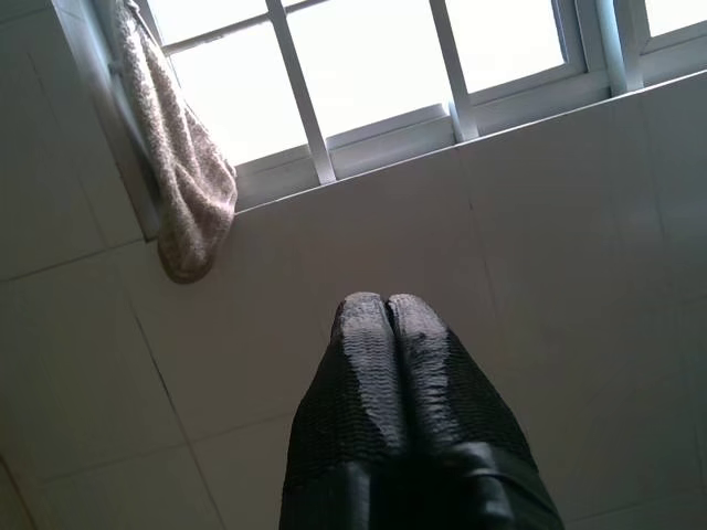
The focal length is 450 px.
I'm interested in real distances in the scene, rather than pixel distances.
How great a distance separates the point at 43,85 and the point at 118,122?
0.07m

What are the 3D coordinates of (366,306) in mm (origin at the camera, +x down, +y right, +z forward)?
(8, 2, 84)

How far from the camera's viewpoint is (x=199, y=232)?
426mm

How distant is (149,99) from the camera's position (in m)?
0.43

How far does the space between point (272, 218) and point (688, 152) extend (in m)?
0.43

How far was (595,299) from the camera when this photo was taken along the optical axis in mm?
478

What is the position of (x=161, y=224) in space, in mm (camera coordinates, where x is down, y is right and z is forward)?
(-39, -188, 429)

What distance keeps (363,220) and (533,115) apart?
243 millimetres

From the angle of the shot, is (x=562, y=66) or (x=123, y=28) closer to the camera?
(x=123, y=28)

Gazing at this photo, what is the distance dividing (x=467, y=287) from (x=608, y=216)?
0.16 m

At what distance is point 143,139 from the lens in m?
0.42

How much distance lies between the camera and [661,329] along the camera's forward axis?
486 mm

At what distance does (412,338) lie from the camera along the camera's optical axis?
7.3 cm

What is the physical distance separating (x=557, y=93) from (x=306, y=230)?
1.092 ft

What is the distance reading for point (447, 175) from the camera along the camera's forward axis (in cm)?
45.2

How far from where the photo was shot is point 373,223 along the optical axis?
0.46 metres

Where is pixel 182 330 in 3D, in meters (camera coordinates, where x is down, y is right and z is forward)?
(0.070, -0.186, 0.478)

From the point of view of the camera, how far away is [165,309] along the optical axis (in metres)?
0.47

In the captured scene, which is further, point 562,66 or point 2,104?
point 562,66

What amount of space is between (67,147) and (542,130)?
470 mm
